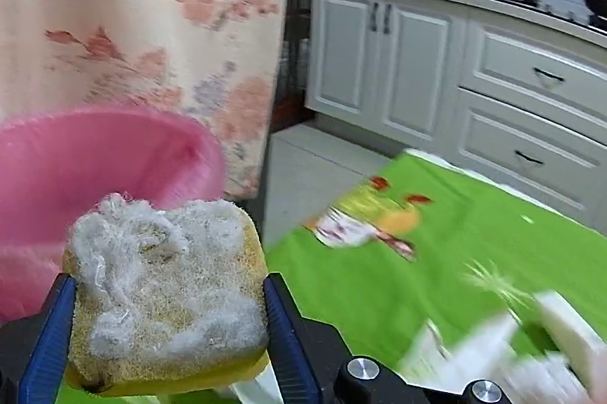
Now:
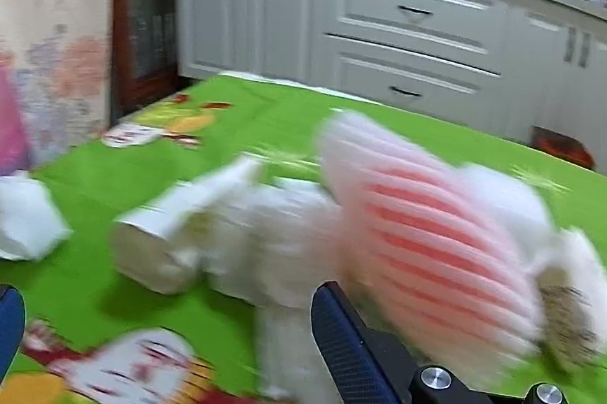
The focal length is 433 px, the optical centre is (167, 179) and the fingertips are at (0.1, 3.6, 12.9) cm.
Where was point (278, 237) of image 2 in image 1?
out of view
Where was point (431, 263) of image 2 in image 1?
out of view
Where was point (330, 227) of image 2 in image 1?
out of view
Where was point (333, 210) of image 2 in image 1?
[592, 402]
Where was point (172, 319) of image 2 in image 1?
out of view
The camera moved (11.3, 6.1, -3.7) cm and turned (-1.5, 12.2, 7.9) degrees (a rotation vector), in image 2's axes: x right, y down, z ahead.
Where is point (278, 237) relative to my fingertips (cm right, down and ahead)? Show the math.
Same point in image 1: out of view, so can't triangulate
Depth ≈ 19.5 cm
Right of the camera = (x - centre x) * depth / focal length = (278 - 167) * 19.5 / 433 = 5.0 cm
Down from the camera = (y - centre y) * depth / focal length = (237 - 179) * 19.5 / 433 = 2.6 cm
Offset = (right, down, depth) - fingertips = (5.0, 2.6, 19.5) - (0.1, 3.6, 12.9) = (4.9, -1.0, 6.6) cm
Would closing now pinch that exact spot? no
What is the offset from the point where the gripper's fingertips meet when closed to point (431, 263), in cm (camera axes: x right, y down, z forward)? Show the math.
Same point in image 1: out of view, so can't triangulate
Depth ≈ 12.5 cm
Right of the camera ≈ 8.9 cm
Down from the camera ≈ 2.8 cm
Offset = (right, down, depth) - fingertips = (8.9, 2.8, 12.5) - (0.1, 3.6, 12.9) = (8.8, -0.8, -0.4) cm
Would closing now pinch that exact spot? no
